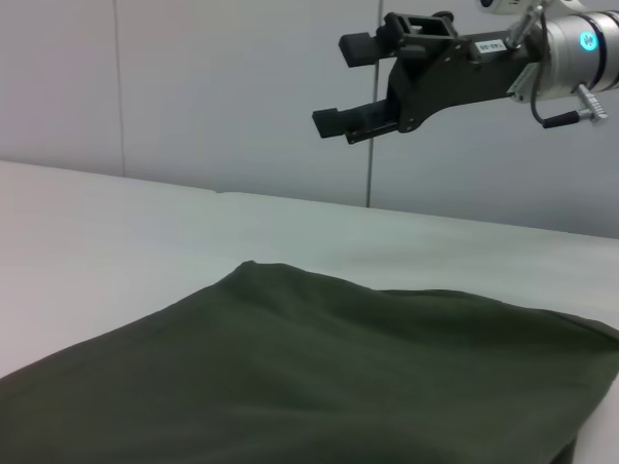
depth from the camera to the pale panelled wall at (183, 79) 0.901 m.
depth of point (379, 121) 0.441 m.
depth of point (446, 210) 0.820 m.
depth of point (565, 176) 0.763 m.
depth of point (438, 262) 0.601 m.
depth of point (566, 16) 0.433 m.
